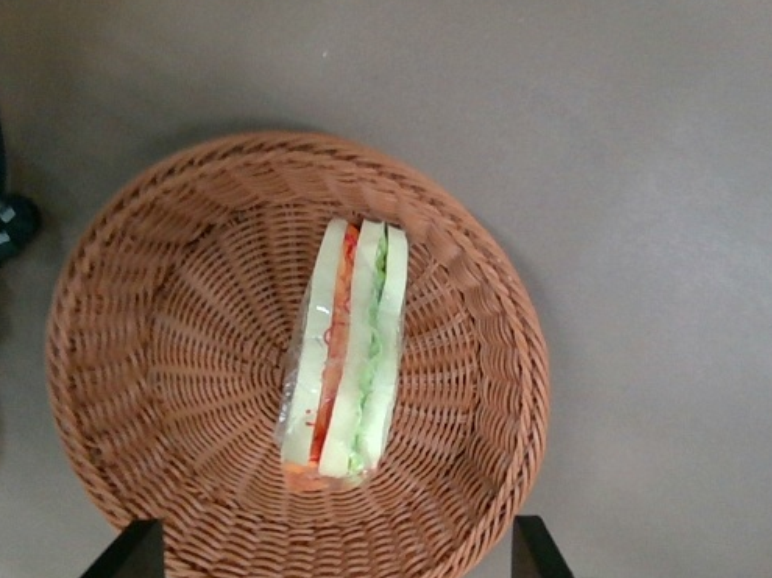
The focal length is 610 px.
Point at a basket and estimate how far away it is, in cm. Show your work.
Position in the image: (155, 296)
Edges: (109, 203), (490, 550)
Size in pixels = sqrt((490 - 109)**2 + (550 - 203)**2) = 515 px
Actual size ~ 28.9 cm
Distance from the camera = focal length * actual size / size in pixels = 610 * 28.9 / 515 = 34.2 cm
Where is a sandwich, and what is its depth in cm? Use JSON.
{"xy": [345, 357], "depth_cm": 29.3}
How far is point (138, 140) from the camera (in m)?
0.38
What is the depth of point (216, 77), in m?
0.36
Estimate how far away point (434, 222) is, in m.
0.32
